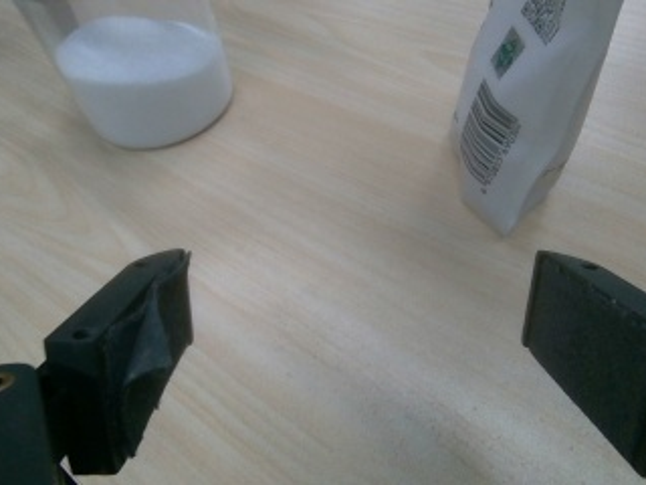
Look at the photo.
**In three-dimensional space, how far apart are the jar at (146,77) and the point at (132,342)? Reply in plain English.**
The distance is about 0.158 meters.

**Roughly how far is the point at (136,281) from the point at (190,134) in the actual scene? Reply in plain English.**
Around 0.157 meters.

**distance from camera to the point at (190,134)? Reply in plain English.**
It's roughly 0.221 meters from the lens.

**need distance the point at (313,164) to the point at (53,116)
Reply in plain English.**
That's roughly 0.160 meters.

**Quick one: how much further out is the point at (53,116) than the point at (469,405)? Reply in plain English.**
Just about 0.108 meters.

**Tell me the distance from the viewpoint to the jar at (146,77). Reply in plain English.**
That's 0.192 meters.

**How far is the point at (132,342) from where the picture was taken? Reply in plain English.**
Around 0.069 meters.

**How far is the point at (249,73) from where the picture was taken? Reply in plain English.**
The depth is 0.257 meters.

